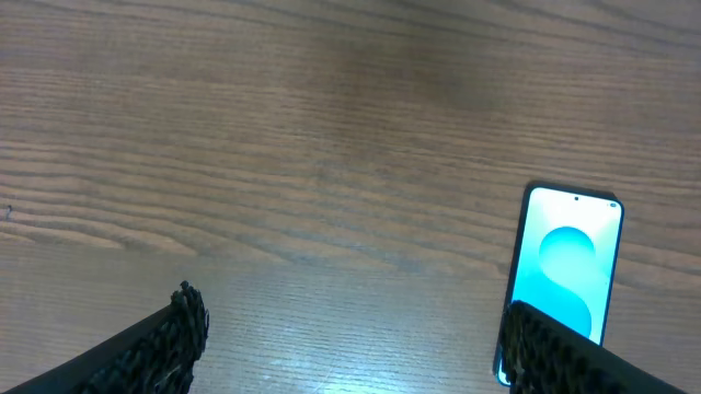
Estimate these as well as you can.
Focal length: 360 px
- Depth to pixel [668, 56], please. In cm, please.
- ~28.6 cm
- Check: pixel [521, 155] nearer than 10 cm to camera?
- no
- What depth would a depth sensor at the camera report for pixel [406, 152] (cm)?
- ~28.6 cm
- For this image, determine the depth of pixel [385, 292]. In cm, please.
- ~28.2 cm
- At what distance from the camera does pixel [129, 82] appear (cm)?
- ~29.0 cm
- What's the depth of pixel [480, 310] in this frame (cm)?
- ~28.0 cm
